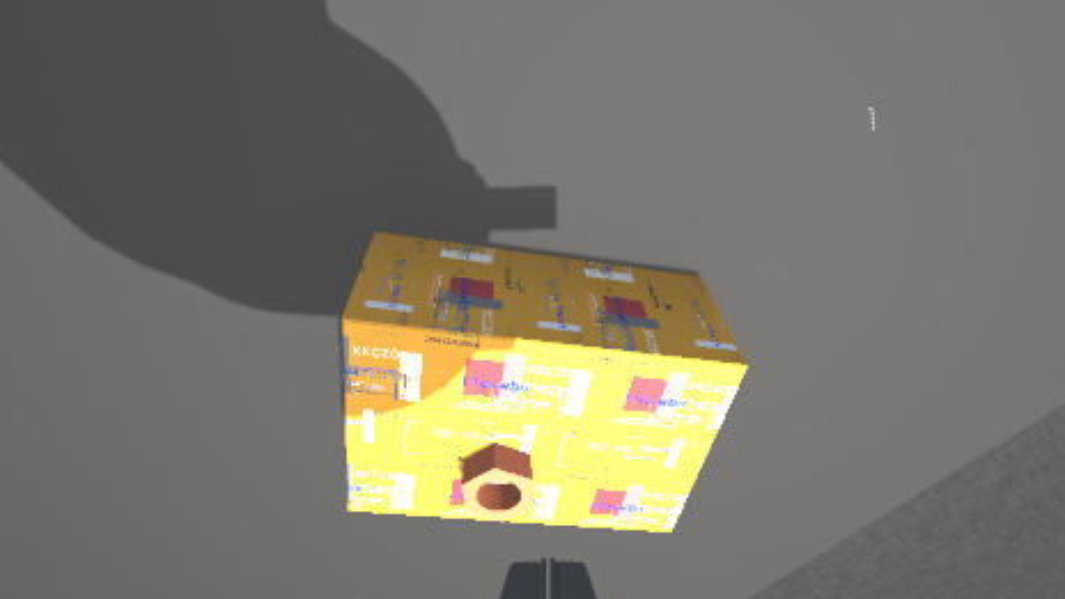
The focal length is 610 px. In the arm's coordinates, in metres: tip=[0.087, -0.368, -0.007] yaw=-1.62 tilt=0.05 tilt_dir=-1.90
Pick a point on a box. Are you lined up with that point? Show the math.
Box: pixel (531, 382)
Spot straight below the gripper: (532, 345)
Offset right in the picture: about -0.001 m
Offset up in the picture: about -0.015 m
Picture right, in the arm's axes = (cos(yaw), sin(yaw)) = (cos(-1.62), sin(-1.62)) = (-0.049, -0.999)
Picture up, in the arm's axes = (-sin(yaw), cos(yaw)) = (0.999, -0.049)
Move = offset right * picture right + offset up * picture up = -0.001 * (-0.049, -0.999) + (-0.015) * (0.999, -0.049) = (-0.015, 0.002) m
Target = tip + move = (0.087, -0.368) + (-0.015, 0.002) = (0.072, -0.366) m
Distance to move = sqrt((-0.015)^2 + 0.002^2) = 0.015 m
Lined up (within 0.02 m)? 0.015 < 0.02, so yes
